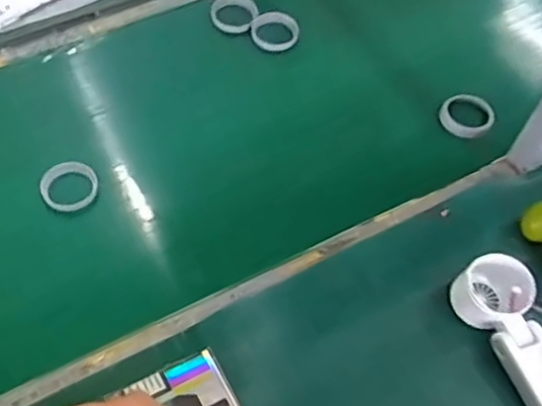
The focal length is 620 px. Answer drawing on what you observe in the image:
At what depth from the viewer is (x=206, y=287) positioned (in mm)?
1179

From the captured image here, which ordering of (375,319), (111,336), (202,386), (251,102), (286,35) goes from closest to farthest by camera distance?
(202,386) < (375,319) < (111,336) < (286,35) < (251,102)

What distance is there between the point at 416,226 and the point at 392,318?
112mm

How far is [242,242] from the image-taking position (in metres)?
1.139

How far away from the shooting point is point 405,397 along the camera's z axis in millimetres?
544

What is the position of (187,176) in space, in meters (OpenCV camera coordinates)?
(-0.152, -0.047, 1.106)

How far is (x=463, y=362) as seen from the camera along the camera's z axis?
56.2cm

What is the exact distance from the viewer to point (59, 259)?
0.722 metres

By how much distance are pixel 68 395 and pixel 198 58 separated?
64.1 centimetres

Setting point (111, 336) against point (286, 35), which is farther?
point (286, 35)

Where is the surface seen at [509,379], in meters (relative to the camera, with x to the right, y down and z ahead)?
(0.207, 0.156, 0.553)

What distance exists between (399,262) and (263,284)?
0.138 metres

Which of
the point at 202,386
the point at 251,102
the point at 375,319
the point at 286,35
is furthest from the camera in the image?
the point at 251,102

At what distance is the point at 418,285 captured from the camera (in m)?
0.610

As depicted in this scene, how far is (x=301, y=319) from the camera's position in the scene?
0.574 metres

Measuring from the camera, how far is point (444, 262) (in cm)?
63.5

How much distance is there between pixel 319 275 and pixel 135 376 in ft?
0.647

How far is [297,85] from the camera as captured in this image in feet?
3.203

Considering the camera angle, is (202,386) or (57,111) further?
(57,111)

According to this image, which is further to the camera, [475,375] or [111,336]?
[111,336]

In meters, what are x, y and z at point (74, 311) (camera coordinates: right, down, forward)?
(-0.239, 0.132, 0.721)

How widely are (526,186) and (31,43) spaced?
1.970 ft

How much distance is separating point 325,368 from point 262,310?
0.256ft
